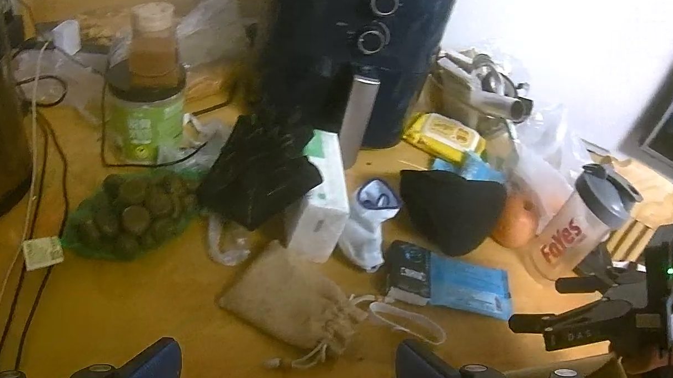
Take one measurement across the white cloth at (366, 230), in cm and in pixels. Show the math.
Real span: about 9.8 cm
Opposite edges: (356, 264), (382, 180)
Apparent span = sqrt((382 - 356)^2 + (264 - 180)^2) = 88 px
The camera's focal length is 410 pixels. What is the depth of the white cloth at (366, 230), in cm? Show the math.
Depth = focal length * real span / apparent span = 410 * 9.8 / 88 = 45.7 cm
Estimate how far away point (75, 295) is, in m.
0.38
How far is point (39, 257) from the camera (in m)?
0.36
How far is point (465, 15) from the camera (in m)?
0.76
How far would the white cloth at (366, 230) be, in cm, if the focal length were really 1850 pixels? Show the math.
Depth = focal length * real span / apparent span = 1850 * 9.8 / 88 = 206.0 cm
